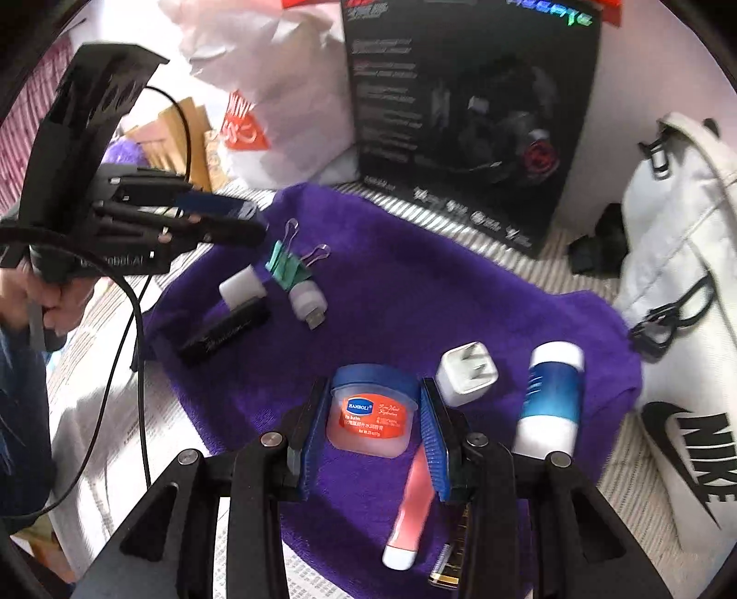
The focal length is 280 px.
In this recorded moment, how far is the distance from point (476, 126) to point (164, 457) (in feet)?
1.155

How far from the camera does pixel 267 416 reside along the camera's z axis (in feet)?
0.553

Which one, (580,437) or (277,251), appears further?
(277,251)

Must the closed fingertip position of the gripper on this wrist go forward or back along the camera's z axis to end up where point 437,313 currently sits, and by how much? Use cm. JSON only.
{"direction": "forward", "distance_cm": 7.2}

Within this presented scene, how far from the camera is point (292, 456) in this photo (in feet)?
0.226

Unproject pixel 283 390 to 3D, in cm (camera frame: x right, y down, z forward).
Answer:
(-6.1, 5.2, 17.8)

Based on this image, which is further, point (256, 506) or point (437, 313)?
point (437, 313)

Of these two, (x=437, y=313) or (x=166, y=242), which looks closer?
(x=166, y=242)

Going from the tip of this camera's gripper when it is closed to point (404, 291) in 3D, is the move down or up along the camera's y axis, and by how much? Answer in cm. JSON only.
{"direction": "up", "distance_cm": 5.3}

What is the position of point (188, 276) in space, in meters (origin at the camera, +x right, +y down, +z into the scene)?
(-0.162, -0.033, 0.208)

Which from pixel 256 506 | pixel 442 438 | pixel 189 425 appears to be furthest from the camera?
pixel 189 425

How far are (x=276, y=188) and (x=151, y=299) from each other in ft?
0.664

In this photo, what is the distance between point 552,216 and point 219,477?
26.0cm

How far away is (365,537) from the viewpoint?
0.123 metres

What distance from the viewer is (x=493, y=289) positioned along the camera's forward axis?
186mm

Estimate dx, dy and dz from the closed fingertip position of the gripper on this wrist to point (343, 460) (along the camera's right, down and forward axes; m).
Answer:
(-0.019, 0.050, 0.022)

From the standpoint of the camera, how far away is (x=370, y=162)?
10.66 inches

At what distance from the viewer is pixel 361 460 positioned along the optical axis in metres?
0.150

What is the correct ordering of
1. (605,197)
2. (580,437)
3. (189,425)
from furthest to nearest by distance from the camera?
(605,197) → (189,425) → (580,437)

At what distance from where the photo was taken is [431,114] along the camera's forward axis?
0.188 m

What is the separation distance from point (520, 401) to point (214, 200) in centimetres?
24.1

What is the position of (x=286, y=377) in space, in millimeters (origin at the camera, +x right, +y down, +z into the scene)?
(-60, 43, 184)

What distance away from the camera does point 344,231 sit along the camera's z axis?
0.246 metres

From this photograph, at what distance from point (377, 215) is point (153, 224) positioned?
0.169 metres

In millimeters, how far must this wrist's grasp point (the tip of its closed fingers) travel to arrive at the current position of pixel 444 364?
46

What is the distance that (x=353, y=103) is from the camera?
0.220 metres

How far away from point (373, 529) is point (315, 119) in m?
0.338
